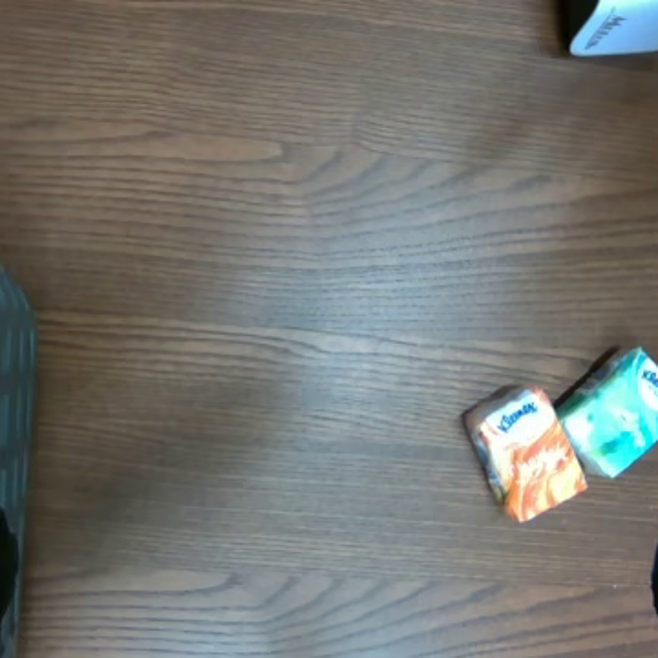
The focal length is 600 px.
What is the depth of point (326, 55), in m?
0.399
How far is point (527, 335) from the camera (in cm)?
40.8
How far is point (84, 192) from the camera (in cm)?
38.3
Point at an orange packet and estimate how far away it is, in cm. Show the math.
Location: (527, 456)
Edge pixels: (497, 394), (550, 506)
Apparent size = √((550 - 497)² + (506 - 394)²) = 124 px
True size ≈ 7.8 cm
Distance from the camera = focal length · true size / apparent size = 600 · 7.8 / 124 = 37.7 cm
